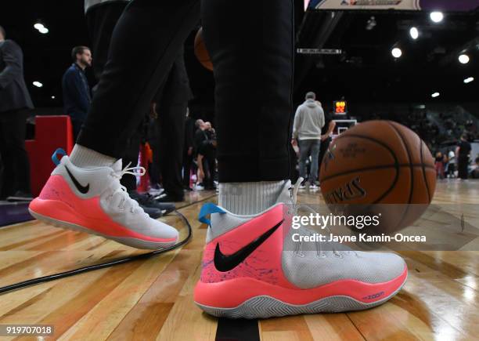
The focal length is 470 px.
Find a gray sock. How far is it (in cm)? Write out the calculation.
Pixel: (249, 196)
Opposite edges: (218, 200), (280, 192)
Apparent size = √((280 - 218)² + (200 - 192)²) = 63 px
Physical size ≈ 8.6 cm
Distance = focal length · physical size / apparent size = 470 · 8.6 / 63 = 64.2 cm
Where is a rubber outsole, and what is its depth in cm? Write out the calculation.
Pixel: (289, 309)
Opposite edges: (199, 307), (403, 285)
Apparent size = √((403 - 199)² + (307 - 285)²) = 205 px
Physical size ≈ 27.6 cm
Distance = focal length · physical size / apparent size = 470 · 27.6 / 205 = 63.3 cm
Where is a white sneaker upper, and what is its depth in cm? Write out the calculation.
Pixel: (113, 197)
Opposite edges: (61, 159), (175, 239)
Apparent size = √((175 - 61)² + (239 - 159)²) = 139 px
Physical size ≈ 27.1 cm
Distance = focal length · physical size / apparent size = 470 · 27.1 / 139 = 91.6 cm
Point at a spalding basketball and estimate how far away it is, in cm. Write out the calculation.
Pixel: (379, 173)
Opposite edges: (324, 157), (434, 189)
Apparent size = √((434 - 324)² + (189 - 157)²) = 115 px
Physical size ≈ 27.8 cm
Distance = focal length · physical size / apparent size = 470 · 27.8 / 115 = 113.6 cm
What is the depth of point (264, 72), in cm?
62.7
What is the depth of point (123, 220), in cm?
91.6
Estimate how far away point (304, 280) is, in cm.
64.1
